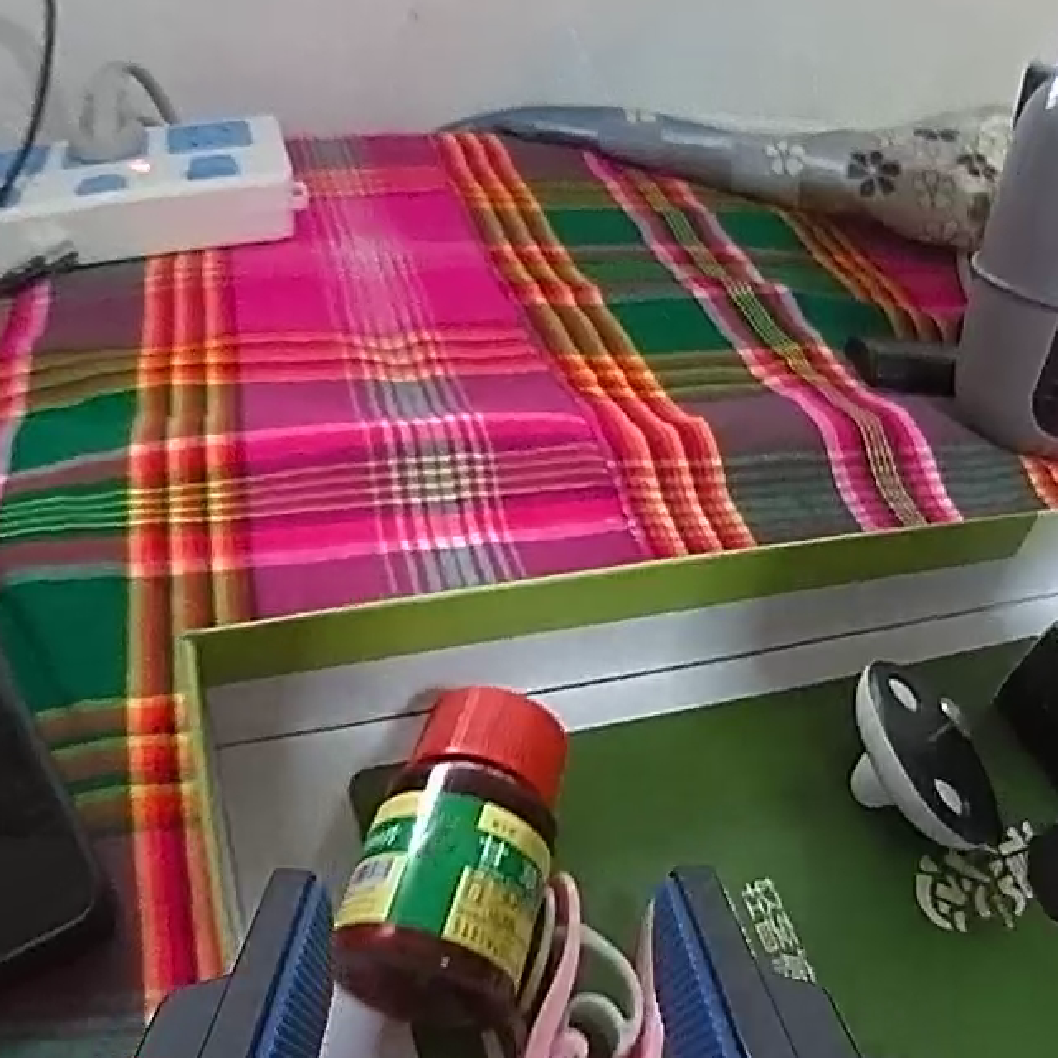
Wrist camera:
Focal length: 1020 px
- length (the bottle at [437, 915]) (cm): 6
